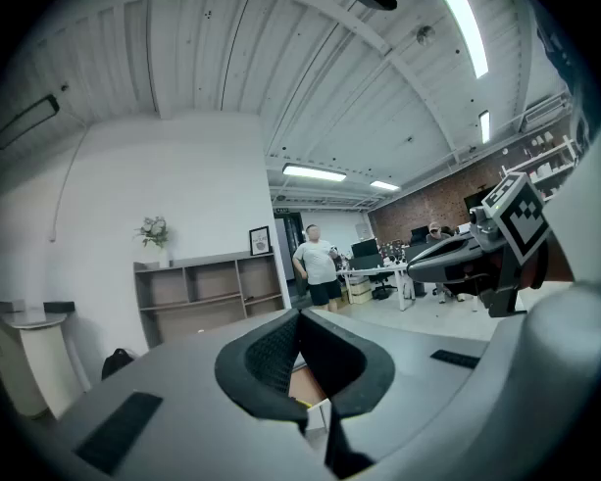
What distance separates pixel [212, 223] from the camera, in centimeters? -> The camera is 99.4 cm from pixel [212, 223].
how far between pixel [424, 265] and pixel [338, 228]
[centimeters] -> ~532.0 cm
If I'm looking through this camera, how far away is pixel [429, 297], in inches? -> About 87.9 in.
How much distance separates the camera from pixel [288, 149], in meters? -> Estimated at 2.347 m.
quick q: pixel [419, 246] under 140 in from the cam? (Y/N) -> Y
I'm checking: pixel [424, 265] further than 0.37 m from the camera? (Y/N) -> N
